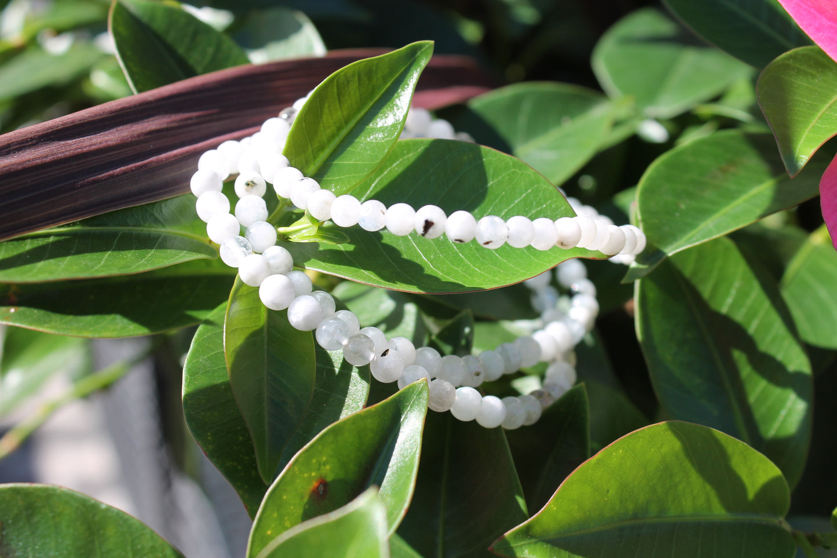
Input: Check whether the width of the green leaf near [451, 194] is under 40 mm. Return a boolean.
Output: true
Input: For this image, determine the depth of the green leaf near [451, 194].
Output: 167 mm
